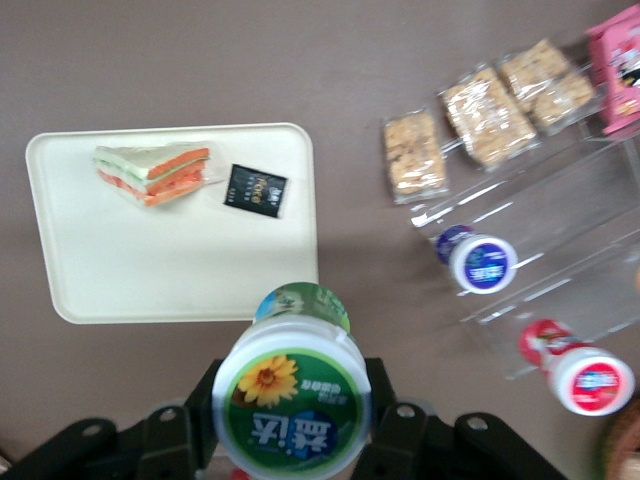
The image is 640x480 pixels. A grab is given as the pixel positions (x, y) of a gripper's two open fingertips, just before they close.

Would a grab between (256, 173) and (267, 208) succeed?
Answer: No

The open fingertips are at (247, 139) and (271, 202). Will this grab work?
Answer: No

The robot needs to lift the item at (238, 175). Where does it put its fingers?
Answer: [[252, 217], [265, 162]]

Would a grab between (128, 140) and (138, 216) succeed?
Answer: Yes

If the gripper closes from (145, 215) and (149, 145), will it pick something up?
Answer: Yes

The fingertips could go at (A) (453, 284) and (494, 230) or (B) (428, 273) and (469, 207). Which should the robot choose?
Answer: A

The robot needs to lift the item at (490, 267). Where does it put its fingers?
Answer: [[451, 289], [498, 226]]

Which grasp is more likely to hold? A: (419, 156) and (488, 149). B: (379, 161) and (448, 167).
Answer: B

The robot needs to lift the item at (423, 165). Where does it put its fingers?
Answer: [[378, 161], [446, 151]]

